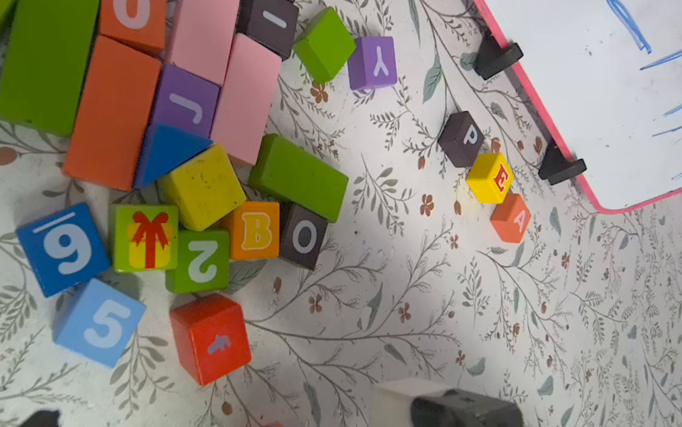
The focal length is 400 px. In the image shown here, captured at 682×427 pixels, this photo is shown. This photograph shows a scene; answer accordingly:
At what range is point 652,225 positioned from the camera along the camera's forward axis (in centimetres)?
64.9

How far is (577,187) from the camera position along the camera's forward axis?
50.6 centimetres

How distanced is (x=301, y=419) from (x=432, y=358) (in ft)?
0.426

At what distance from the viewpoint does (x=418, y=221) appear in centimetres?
32.9

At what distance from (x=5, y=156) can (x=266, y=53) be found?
13.5 centimetres

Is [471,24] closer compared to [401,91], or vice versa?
[401,91]

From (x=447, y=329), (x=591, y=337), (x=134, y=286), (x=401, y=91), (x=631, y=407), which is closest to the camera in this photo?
(x=134, y=286)

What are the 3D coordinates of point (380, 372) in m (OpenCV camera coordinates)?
(0.025, 0.110, 0.308)

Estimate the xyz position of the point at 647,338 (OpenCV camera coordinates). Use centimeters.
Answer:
(40.8, 16.0, 64.9)

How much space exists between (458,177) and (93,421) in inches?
12.11

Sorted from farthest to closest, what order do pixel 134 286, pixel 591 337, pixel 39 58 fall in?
1. pixel 591 337
2. pixel 134 286
3. pixel 39 58

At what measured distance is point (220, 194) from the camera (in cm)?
18.2

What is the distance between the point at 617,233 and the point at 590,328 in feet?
0.398

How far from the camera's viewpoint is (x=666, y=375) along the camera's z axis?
70.6cm

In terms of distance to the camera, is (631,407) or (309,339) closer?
(309,339)

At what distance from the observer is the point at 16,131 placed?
147 mm

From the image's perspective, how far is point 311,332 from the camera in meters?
0.264

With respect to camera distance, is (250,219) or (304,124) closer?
(250,219)

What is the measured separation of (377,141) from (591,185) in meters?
0.281

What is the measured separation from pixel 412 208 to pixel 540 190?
194mm

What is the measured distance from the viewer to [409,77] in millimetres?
315

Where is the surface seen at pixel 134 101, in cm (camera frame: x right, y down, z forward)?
(-9.4, -4.8, 16.6)

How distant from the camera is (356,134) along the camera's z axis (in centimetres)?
28.3
